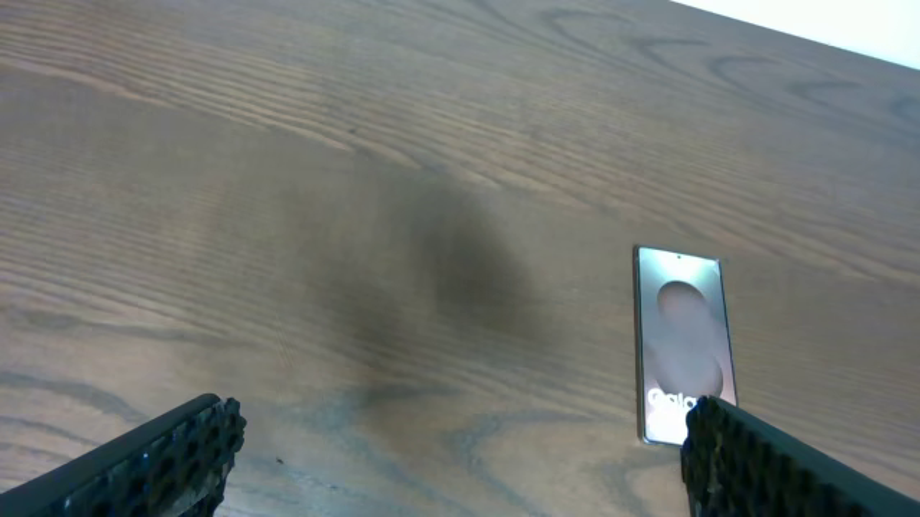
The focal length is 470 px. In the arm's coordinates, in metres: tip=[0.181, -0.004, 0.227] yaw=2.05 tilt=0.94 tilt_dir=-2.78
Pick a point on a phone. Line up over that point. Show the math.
Phone: pixel (684, 368)
Going straight down, the gripper lands at: (399, 473)
Gap right in the image: about 0.218 m
Gap up in the image: about 0.079 m
Image right, in the arm's axes = (cos(yaw), sin(yaw)) = (cos(2.05), sin(2.05)) = (-0.461, 0.887)
Image up, in the arm's axes = (-sin(yaw), cos(yaw)) = (-0.887, -0.461)
Move = gap right * image right + gap up * image up = 0.218 * (-0.461, 0.887) + 0.079 * (-0.887, -0.461) = (-0.171, 0.157) m
Goal = tip + move = (0.181, -0.004) + (-0.171, 0.157) = (0.010, 0.153) m
Distance to move = sqrt((-0.171)^2 + 0.157^2) = 0.232 m
Lined up before the move (within 0.02 m)? 0.232 >= 0.02, so no
